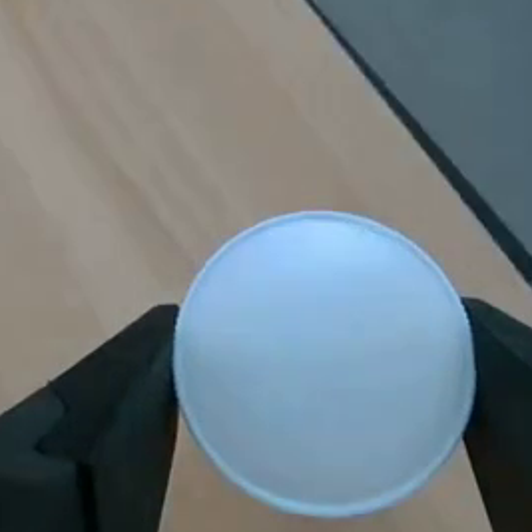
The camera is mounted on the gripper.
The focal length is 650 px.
Q1. the white cap, width
Reply in plain English.
A1. Edge to edge, the white cap spans 43 millimetres.

Q2. What's the depth to the white cap? Reply in plain English.
A2. The camera is separated from the white cap by 94 millimetres.

